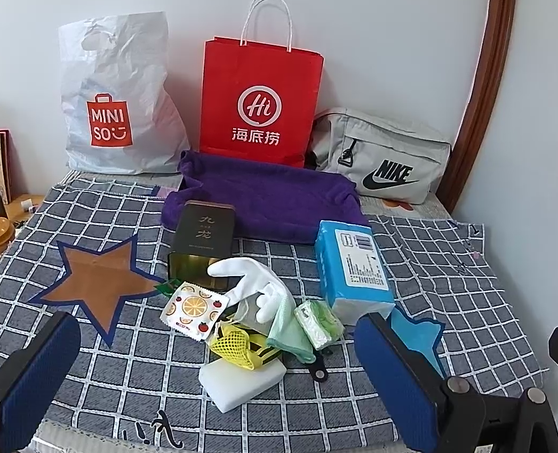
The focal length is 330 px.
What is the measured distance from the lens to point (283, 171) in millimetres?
685

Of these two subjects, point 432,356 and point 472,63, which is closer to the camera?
point 432,356

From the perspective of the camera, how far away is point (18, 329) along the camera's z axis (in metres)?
0.288

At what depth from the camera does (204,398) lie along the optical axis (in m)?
0.305

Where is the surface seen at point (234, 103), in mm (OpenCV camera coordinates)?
(-80, -240, 604)

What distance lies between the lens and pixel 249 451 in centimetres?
26.6

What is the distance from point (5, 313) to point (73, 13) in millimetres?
651

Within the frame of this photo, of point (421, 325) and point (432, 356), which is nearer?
point (432, 356)

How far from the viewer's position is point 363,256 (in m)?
0.463

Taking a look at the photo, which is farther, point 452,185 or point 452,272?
point 452,185

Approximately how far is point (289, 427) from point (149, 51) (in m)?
0.574

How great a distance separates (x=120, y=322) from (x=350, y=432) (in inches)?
11.67

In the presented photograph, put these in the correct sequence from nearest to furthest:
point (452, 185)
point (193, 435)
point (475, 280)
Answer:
point (193, 435) → point (475, 280) → point (452, 185)

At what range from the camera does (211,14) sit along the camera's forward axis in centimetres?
58.6

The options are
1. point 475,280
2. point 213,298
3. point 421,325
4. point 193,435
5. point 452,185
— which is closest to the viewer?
point 193,435

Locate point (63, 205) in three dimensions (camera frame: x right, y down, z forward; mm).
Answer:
(-371, -36, 480)

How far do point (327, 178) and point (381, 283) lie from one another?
327 millimetres

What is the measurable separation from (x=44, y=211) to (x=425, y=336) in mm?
643

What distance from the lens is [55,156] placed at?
2.351ft

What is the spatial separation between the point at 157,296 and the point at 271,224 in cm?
20.8

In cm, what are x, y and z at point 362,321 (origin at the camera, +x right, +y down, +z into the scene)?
(3.1, 3.3, 11.2)

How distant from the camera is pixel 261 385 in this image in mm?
309

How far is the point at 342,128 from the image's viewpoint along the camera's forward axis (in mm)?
678
